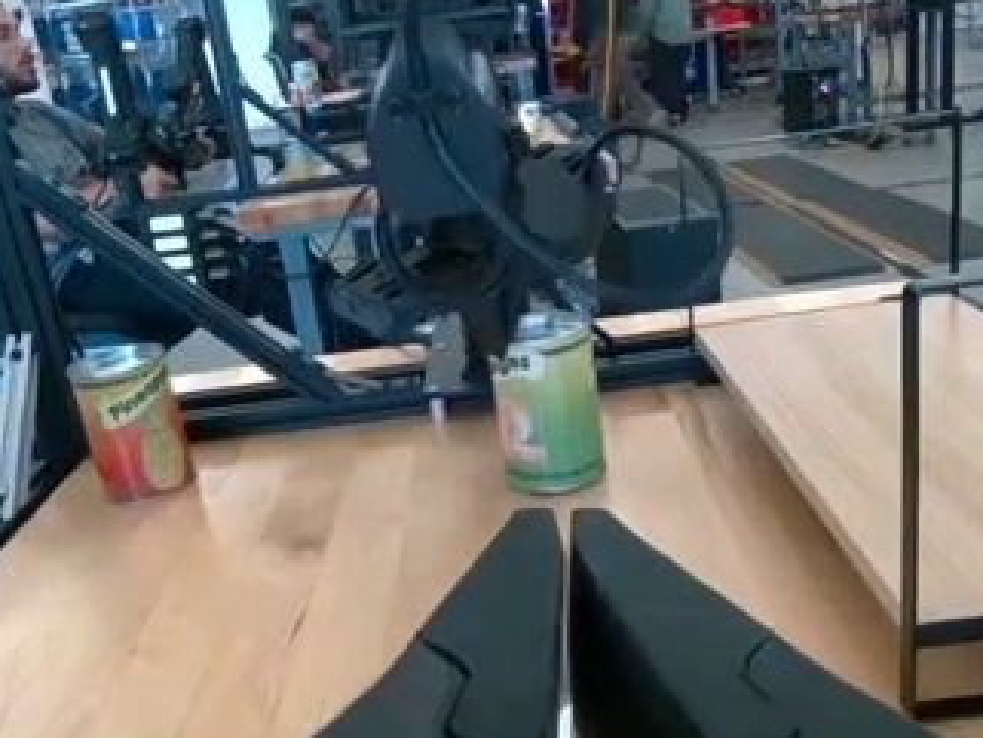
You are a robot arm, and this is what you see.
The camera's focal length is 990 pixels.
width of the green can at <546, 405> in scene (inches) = 2.5
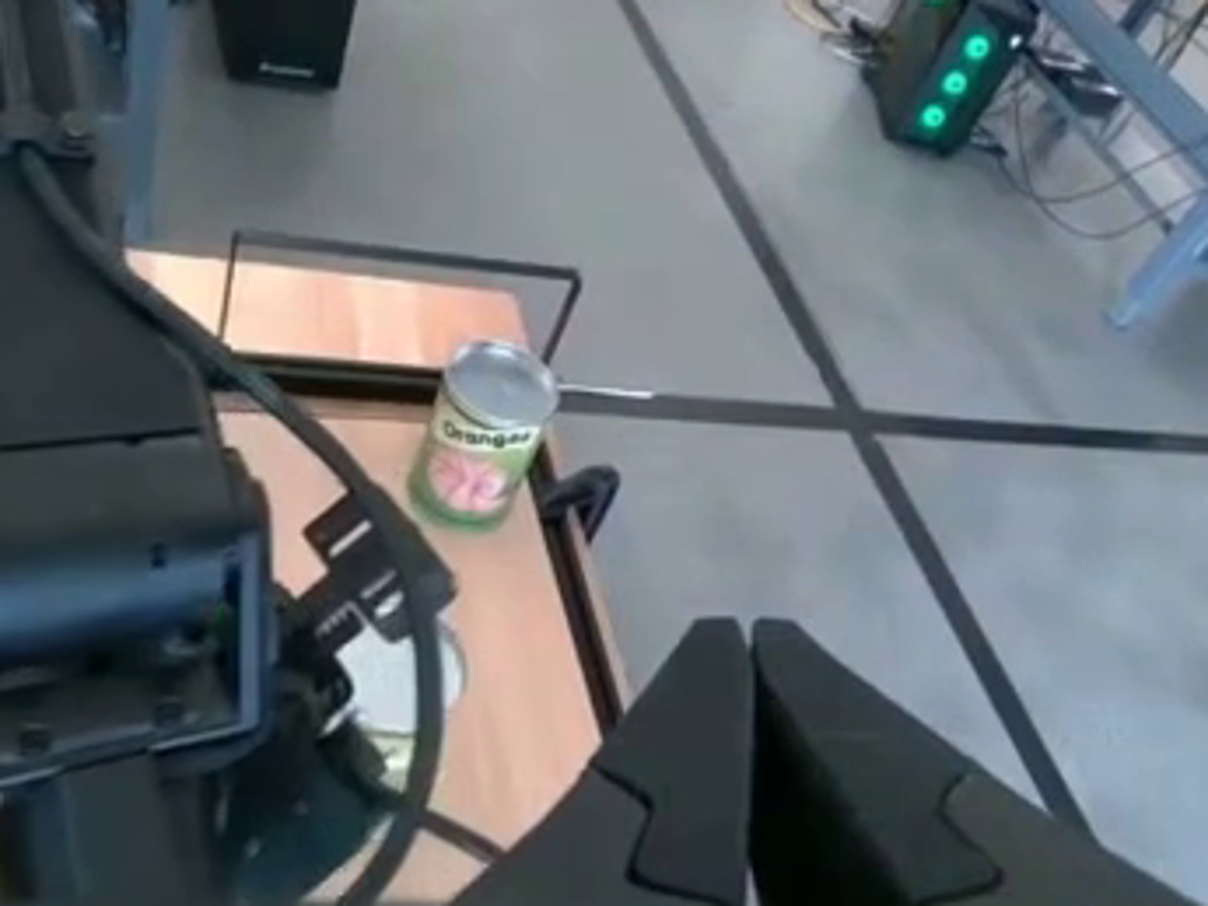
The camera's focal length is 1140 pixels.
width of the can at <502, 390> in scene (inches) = 2.4
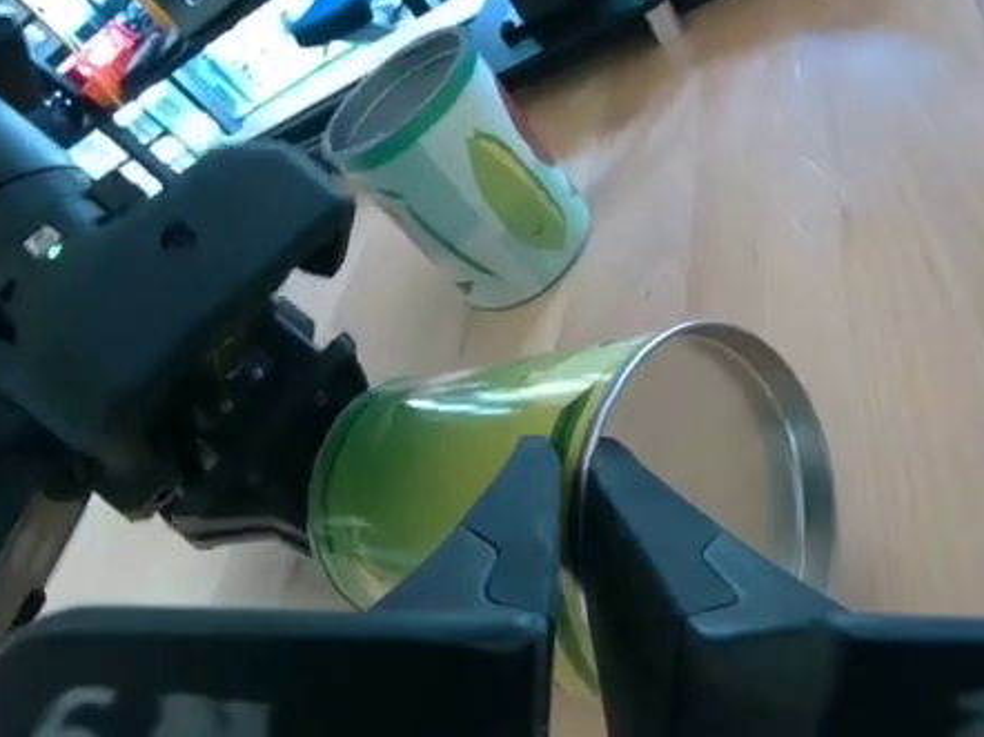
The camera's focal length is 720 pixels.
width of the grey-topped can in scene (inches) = 2.2
